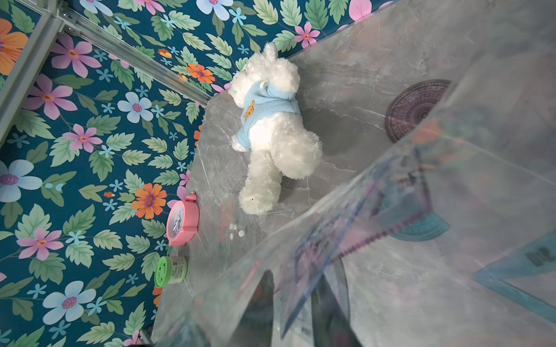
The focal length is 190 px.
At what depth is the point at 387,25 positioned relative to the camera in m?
0.337

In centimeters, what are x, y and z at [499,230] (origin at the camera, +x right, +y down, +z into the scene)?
(21.4, 5.9, 19.5)

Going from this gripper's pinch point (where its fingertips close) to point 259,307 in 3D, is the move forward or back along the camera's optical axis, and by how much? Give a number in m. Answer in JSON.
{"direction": "back", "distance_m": 0.026}

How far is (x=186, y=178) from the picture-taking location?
72.4cm

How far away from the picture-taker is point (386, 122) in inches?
11.55

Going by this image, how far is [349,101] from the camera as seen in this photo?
0.345 metres

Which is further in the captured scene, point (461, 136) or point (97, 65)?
point (97, 65)

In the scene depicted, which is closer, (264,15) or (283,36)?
(264,15)

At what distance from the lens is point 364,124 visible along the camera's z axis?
314 millimetres

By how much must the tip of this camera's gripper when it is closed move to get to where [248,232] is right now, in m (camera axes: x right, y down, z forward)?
(-0.081, 0.076, 0.318)

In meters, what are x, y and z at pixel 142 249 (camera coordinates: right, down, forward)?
(-0.454, 0.236, 0.610)

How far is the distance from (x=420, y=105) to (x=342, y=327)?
0.974 ft

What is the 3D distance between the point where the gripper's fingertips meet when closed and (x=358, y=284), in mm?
213

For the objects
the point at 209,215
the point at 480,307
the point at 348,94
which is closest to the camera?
the point at 480,307

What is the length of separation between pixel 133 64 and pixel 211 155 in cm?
35.4

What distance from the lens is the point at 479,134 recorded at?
22.4cm

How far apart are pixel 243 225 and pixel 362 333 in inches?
10.94

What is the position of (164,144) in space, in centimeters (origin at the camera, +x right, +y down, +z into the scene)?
(-42.3, -8.0, 67.2)

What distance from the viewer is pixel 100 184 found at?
54.3 centimetres

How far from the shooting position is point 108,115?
22.01 inches

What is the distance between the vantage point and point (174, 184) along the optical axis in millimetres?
689

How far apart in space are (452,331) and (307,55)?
480mm

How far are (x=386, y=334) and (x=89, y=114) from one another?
788 millimetres

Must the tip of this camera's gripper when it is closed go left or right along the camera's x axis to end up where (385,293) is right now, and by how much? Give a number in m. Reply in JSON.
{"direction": "right", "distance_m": 0.121}

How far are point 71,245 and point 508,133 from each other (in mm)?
869

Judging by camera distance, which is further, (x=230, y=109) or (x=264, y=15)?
(x=230, y=109)

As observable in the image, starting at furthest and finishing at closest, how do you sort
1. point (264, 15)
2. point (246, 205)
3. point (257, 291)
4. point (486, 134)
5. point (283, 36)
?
1. point (283, 36)
2. point (264, 15)
3. point (246, 205)
4. point (486, 134)
5. point (257, 291)
